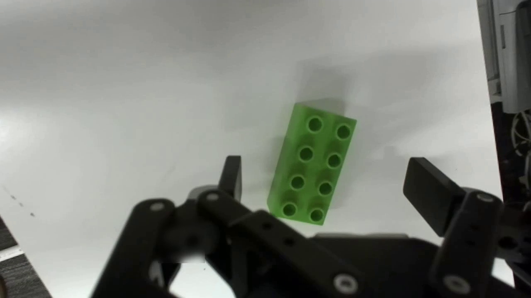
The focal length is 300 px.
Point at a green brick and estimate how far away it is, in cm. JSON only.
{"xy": [310, 167], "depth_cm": 18.0}
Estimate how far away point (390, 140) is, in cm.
20.3
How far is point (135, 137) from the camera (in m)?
0.179
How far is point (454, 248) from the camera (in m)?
0.079
